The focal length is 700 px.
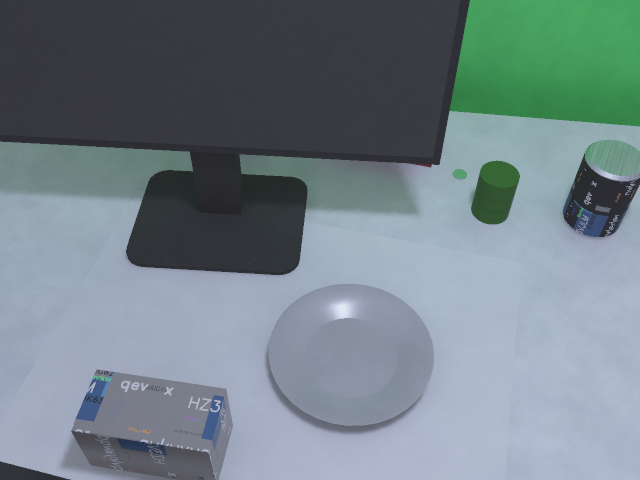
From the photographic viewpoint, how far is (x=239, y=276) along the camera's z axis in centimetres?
87.0

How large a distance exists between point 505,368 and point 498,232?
0.207 meters

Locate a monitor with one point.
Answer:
(230, 104)

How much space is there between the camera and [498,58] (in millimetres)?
1088

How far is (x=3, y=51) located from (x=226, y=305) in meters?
0.370

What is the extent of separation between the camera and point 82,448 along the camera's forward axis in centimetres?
67.8

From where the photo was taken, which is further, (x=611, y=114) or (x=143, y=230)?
(x=611, y=114)

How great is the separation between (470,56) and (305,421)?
0.641 m

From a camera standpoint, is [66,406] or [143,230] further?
[143,230]

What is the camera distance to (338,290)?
0.837 metres

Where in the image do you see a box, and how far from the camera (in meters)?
(154, 426), 0.653 meters

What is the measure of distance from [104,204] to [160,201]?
0.079 m

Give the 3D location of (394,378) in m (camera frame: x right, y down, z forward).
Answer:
(0.082, 0.152, 0.772)

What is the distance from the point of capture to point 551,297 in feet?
2.801

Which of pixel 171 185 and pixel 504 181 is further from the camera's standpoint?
pixel 171 185

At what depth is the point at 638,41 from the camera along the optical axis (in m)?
1.039

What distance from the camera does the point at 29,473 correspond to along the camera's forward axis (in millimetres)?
1385

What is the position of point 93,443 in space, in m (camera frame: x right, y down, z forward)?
(-0.214, 0.192, 0.665)

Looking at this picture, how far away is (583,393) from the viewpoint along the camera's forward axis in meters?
0.768
